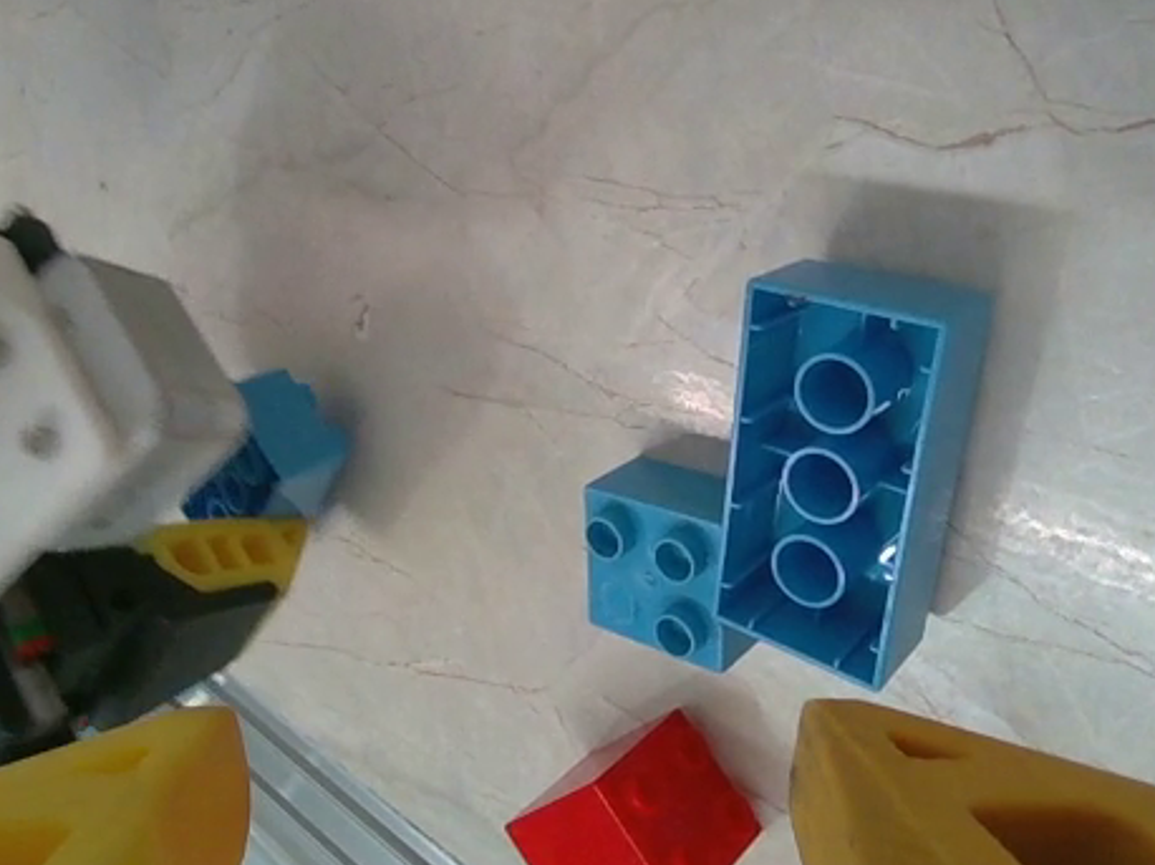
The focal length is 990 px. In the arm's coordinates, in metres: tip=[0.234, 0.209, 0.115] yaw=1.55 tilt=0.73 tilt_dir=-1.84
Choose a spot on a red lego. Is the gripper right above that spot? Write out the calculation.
Red lego: at (634, 825)
Spot straight below the gripper: (876, 485)
Gap right in the image ≈ -0.039 m
Gap up in the image ≈ -0.083 m
Image right, in the arm's axes = (cos(yaw), sin(yaw)) = (cos(1.55), sin(1.55)) = (0.021, 1.000)
Image up, in the arm's axes = (-sin(yaw), cos(yaw)) = (-1.000, 0.021)
Move = gap right * image right + gap up * image up = -0.039 * (0.021, 1.000) + (-0.083) * (-1.000, 0.021) = (0.082, -0.041) m
New position = tip + move = (0.234, 0.209) + (0.082, -0.041) = (0.316, 0.168) m
Distance to move = sqrt(0.082^2 + (-0.041)^2) = 0.092 m
Lined up (within 0.02 m)? 0.092 >= 0.02, so no
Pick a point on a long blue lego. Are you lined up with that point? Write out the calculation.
Long blue lego: at (841, 472)
Spot straight below the gripper: (876, 485)
Gap right in the image ≈ -0.007 m
Gap up in the image ≈ 0.000 m
Image right, in the arm's axes = (cos(yaw), sin(yaw)) = (cos(1.55), sin(1.55)) = (0.021, 1.000)
Image up, in the arm's axes = (-sin(yaw), cos(yaw)) = (-1.000, 0.021)
Move = gap right * image right + gap up * image up = -0.007 * (0.021, 1.000) + 0.000 * (-1.000, 0.021) = (0.000, -0.007) m
New position = tip + move = (0.234, 0.209) + (0.000, -0.007) = (0.234, 0.202) m
Distance to move = sqrt(0.000^2 + (-0.007)^2) = 0.007 m
Lined up (within 0.02 m)? 0.007 < 0.02, so yes
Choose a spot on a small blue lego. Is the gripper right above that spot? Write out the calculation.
Small blue lego: at (659, 556)
Spot straight below the gripper: (876, 485)
Gap right in the image ≈ -0.039 m
Gap up in the image ≈ -0.024 m
Image right, in the arm's axes = (cos(yaw), sin(yaw)) = (cos(1.55), sin(1.55)) = (0.021, 1.000)
Image up, in the arm's axes = (-sin(yaw), cos(yaw)) = (-1.000, 0.021)
Move = gap right * image right + gap up * image up = -0.039 * (0.021, 1.000) + (-0.024) * (-1.000, 0.021) = (0.023, -0.040) m
New position = tip + move = (0.234, 0.209) + (0.023, -0.040) = (0.257, 0.169) m
Distance to move = sqrt(0.023^2 + (-0.040)^2) = 0.046 m
Lined up (within 0.02 m)? 0.046 >= 0.02, so no
